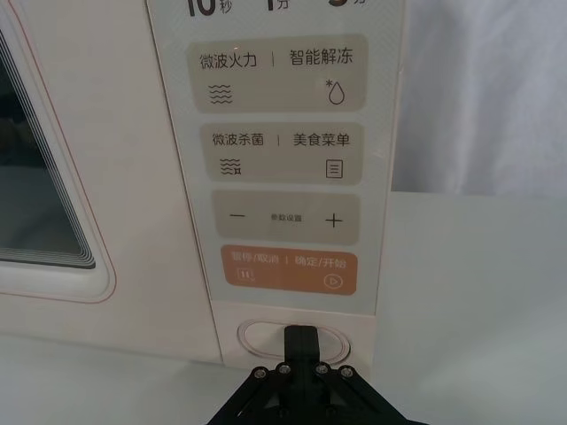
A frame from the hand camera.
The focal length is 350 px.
From the camera's viewpoint, the farther of the surface at (x=355, y=233) and the surface at (x=254, y=287) is the surface at (x=254, y=287).
From the camera's viewpoint, the farther of the button at (x=265, y=337) and the surface at (x=341, y=135) is the button at (x=265, y=337).
From the camera's viewpoint, the farther of the surface at (x=132, y=224) and the surface at (x=426, y=79) is the surface at (x=426, y=79).
